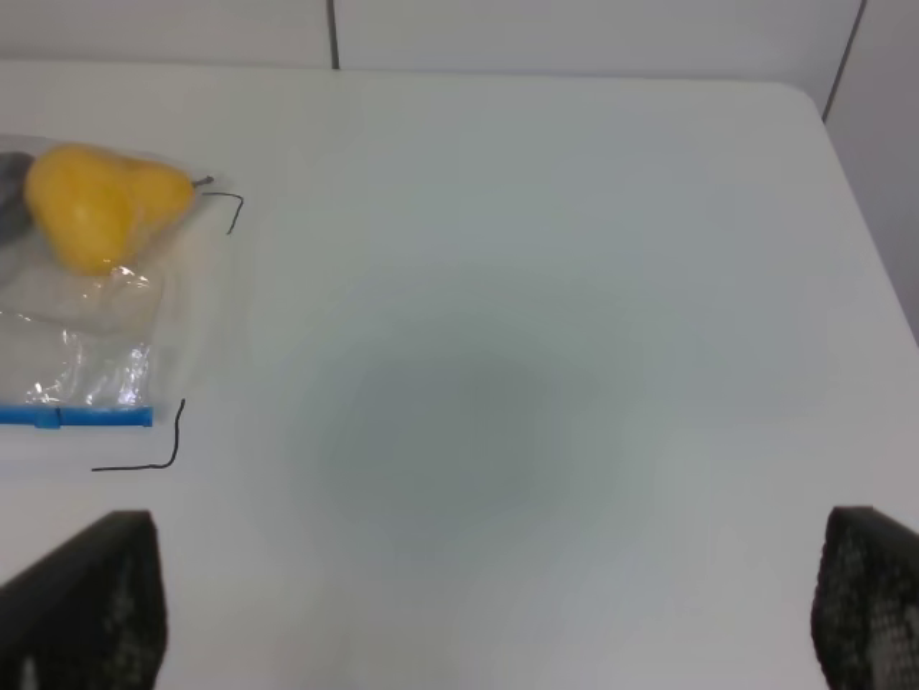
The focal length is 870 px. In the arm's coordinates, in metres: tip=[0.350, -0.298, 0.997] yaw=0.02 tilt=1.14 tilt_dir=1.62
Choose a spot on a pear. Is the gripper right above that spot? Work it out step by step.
Pear: pixel (96, 201)
Where the gripper would land: below the image
Error right in the image ≈ -0.206 m
Error up in the image ≈ 0.340 m
Image right, in the arm's axes = (cos(yaw), sin(yaw)) = (cos(0.02), sin(0.02)) = (1.000, 0.020)
Image up, in the arm's axes = (-sin(yaw), cos(yaw)) = (-0.020, 1.000)
Move = error right × image right + error up × image up = -0.206 × (1.000, 0.020) + 0.340 × (-0.020, 1.000) = (-0.213, 0.336) m
Target = tip + move = (0.350, -0.298) + (-0.213, 0.336) = (0.137, 0.038) m
Length of the move = √((-0.213)² + 0.336²) = 0.398 m
Lined up (within 0.02 m)? 0.398 ≥ 0.02, so no
